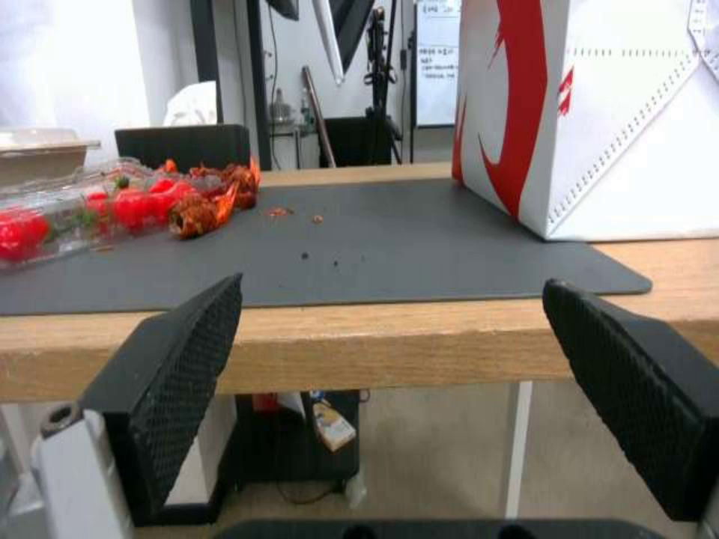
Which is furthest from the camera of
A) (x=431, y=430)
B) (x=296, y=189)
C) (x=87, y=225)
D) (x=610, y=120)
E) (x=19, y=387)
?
(x=431, y=430)

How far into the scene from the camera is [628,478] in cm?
114.2

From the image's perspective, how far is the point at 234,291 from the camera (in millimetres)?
113

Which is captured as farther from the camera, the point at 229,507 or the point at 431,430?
the point at 431,430

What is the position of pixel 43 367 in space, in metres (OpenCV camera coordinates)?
(-0.155, 0.035, 0.176)

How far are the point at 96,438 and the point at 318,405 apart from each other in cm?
126.4

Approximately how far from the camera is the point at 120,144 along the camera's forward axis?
2.255 ft

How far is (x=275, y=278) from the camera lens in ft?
0.770

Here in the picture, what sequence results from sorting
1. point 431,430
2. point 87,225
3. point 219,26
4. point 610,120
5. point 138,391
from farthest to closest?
point 431,430 → point 219,26 → point 87,225 → point 610,120 → point 138,391

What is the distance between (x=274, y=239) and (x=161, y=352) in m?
0.236

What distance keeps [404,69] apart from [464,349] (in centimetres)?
253.8

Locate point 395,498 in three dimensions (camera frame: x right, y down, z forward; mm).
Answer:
(102, 511, 1092)

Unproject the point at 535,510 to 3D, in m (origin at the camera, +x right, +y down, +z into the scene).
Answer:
(0.511, 0.523, 1.061)

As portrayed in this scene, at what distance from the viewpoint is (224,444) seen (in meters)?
1.162

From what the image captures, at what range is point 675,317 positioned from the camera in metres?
0.168

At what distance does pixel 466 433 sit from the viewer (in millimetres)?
1316

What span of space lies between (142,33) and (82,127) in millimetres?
195

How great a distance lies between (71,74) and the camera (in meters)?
0.727

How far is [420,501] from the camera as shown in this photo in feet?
3.555

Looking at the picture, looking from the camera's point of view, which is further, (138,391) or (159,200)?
(159,200)

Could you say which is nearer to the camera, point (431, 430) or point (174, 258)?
point (174, 258)

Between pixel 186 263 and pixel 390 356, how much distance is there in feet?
0.581

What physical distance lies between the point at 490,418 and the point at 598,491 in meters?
0.372
